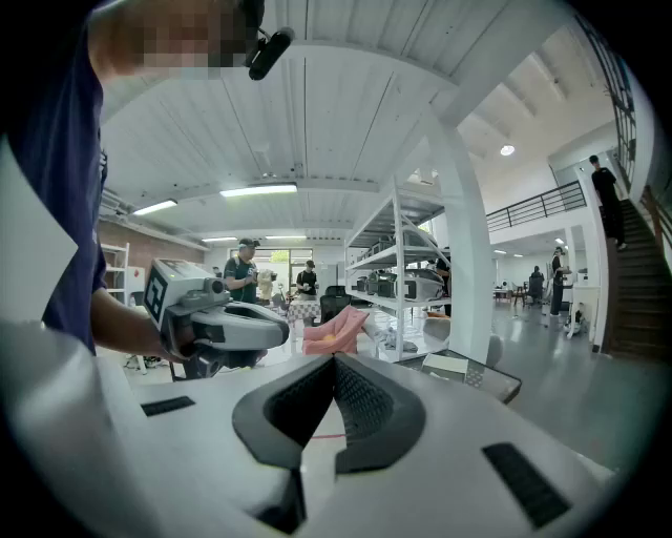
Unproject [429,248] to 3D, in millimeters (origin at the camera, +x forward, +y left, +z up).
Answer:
(1111, -718, 177)

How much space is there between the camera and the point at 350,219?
4.049 metres

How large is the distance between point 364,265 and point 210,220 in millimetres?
3982

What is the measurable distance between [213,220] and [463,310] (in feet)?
16.260

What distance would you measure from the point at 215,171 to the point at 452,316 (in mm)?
3365

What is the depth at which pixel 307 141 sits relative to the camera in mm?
1580

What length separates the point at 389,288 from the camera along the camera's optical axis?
149.7cm

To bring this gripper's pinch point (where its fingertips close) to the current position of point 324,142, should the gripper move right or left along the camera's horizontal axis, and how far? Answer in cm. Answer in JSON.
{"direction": "left", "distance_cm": 13.9}

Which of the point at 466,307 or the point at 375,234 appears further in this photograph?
the point at 375,234

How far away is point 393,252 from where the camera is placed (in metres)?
1.130

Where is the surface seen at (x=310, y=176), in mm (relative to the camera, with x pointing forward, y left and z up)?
(2289, 426, 1529)

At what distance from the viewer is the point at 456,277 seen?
3.316 feet

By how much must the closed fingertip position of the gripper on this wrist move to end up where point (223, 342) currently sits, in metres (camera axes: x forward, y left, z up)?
(0.026, 0.108, -0.018)

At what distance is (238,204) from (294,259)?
7.252ft

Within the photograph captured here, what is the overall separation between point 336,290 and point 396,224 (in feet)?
4.749

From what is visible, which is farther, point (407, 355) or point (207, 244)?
point (207, 244)

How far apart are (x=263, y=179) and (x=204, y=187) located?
108.9cm

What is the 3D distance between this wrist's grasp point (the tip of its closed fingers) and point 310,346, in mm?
1482

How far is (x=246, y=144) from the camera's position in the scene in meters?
1.466

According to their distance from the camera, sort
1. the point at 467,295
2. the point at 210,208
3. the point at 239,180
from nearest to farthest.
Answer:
1. the point at 467,295
2. the point at 239,180
3. the point at 210,208

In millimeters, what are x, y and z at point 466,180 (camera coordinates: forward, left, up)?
(895, -979, 689)

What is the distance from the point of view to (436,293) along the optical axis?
3.754ft

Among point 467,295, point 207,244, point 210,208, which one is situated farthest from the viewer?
point 207,244

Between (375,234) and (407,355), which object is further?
(375,234)

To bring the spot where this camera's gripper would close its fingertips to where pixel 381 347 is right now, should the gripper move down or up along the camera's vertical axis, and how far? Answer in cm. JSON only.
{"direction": "down", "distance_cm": 62.3}

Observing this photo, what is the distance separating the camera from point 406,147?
151.0 cm

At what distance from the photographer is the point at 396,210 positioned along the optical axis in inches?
42.00
